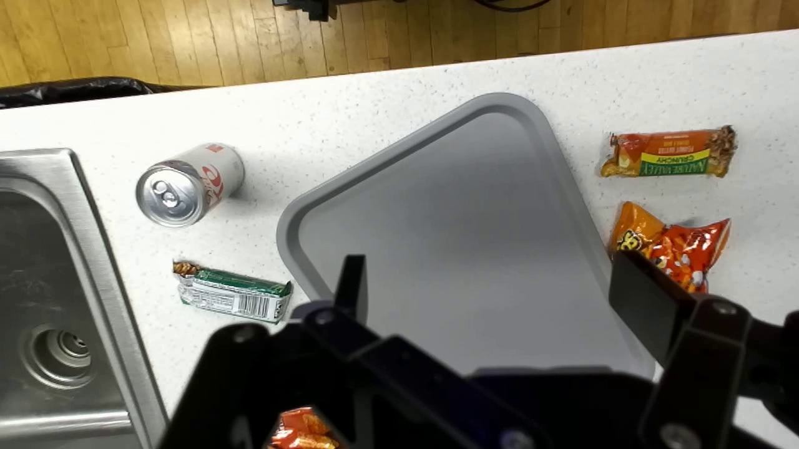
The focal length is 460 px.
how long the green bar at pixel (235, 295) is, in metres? 0.121 metres.
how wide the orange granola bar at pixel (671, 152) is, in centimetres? 4.2 centimetres, roughly.
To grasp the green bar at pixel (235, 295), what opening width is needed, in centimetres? roughly 4.5 centimetres
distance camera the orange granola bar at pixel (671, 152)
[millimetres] Estimated at 441 millimetres.
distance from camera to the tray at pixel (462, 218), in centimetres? Close to 48.7 centimetres.
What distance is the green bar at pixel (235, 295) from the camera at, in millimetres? 493 millimetres, roughly.
